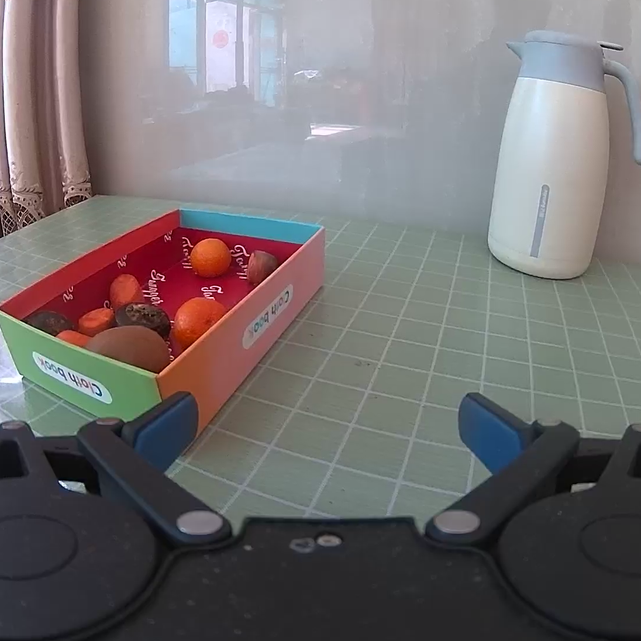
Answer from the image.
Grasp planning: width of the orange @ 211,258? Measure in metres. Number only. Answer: 0.039
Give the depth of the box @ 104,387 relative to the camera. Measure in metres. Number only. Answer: 0.215
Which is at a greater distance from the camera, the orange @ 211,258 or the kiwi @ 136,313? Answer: orange
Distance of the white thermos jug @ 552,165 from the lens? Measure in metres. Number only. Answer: 0.384
